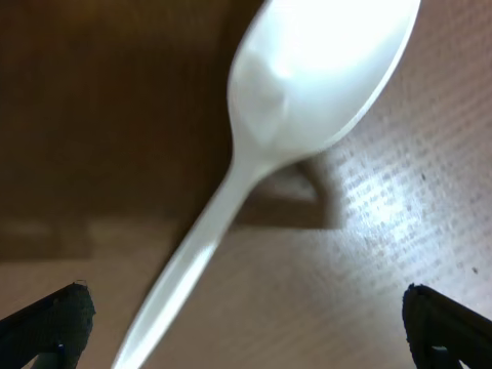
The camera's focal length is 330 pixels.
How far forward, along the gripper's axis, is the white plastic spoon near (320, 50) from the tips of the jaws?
2.1 cm
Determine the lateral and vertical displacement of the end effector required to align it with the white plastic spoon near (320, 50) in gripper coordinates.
Right by 2.0 cm; up by 6.6 cm
